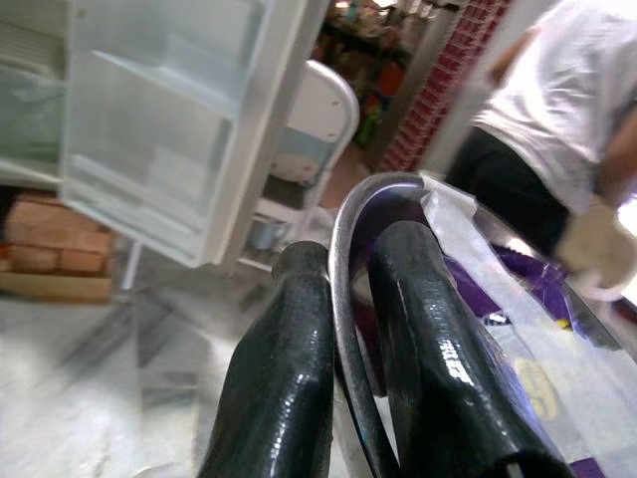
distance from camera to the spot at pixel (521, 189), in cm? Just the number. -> 91.0
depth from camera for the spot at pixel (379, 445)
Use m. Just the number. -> 0.062
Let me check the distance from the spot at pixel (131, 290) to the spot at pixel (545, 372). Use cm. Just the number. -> 112.5
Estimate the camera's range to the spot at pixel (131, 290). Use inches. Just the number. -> 42.3
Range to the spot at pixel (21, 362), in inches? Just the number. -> 32.8
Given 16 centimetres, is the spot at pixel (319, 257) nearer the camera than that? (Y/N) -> Y.
